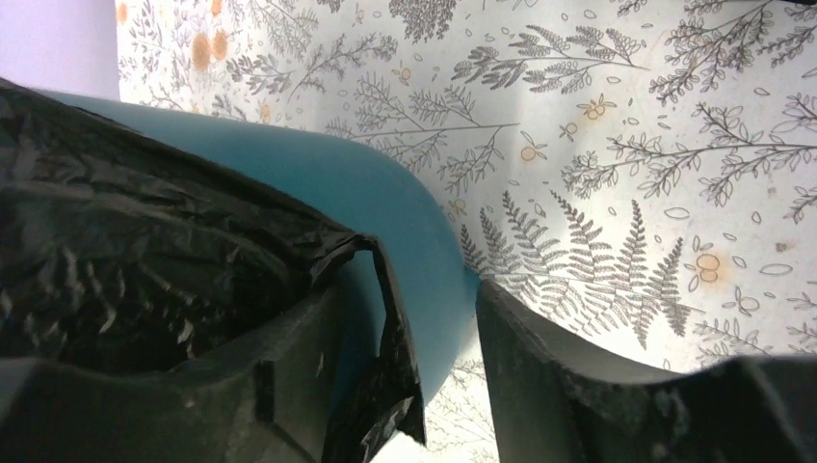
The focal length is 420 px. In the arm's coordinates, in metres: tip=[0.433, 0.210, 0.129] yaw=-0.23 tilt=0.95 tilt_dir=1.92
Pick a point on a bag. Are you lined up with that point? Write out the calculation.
Bag: at (163, 253)
Where the gripper would land if it went straight down: (541, 245)
Offset right in the image ≈ -0.021 m
Offset up in the image ≈ 0.021 m
Image right, in the arm's axes = (cos(yaw), sin(yaw)) = (cos(-0.23), sin(-0.23)) = (0.974, -0.228)
Image up, in the arm's axes = (-sin(yaw), cos(yaw)) = (0.228, 0.974)
Move = offset right · image right + offset up · image up = -0.021 · (0.974, -0.228) + 0.021 · (0.228, 0.974) = (-0.016, 0.025) m
New position = tip + move = (0.433, 0.210) + (-0.016, 0.025) = (0.417, 0.235) m
Distance to move = √((-0.016)² + 0.025²) = 0.030 m
Lined up (within 0.02 m)? 0.030 ≥ 0.02, so no
